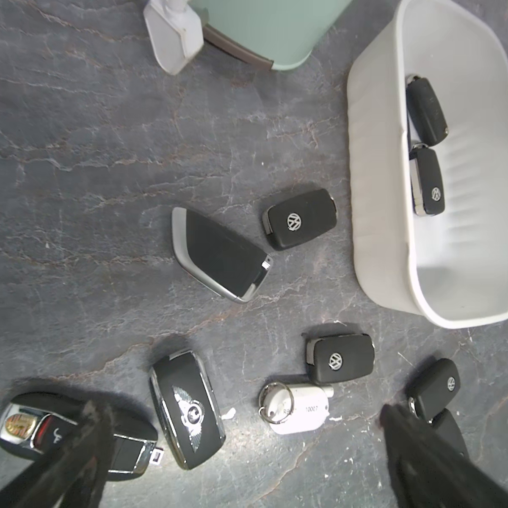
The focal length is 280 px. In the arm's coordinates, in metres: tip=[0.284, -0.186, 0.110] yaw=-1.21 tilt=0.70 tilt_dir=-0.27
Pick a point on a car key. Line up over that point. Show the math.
Car key: pixel (432, 392)
Going straight down, the gripper lands at: (182, 356)
Gap right in the picture ≈ 0.237 m
Gap up in the picture ≈ -0.056 m
Picture right, in the arm's axes = (cos(yaw), sin(yaw)) = (cos(-1.21), sin(-1.21)) = (0.353, -0.936)
Picture up, in the arm's axes = (-sin(yaw), cos(yaw)) = (0.936, 0.353)
Move = gap right × picture right + gap up × picture up = 0.237 × (0.353, -0.936) + (-0.056) × (0.936, 0.353) = (0.031, -0.242) m
Goal = tip + move = (0.284, -0.186) + (0.031, -0.242) = (0.315, -0.428) m
Length of the move = √(0.031² + (-0.242)²) = 0.244 m
Lined up to begin with (within 0.02 m)? 0.244 ≥ 0.02, so no
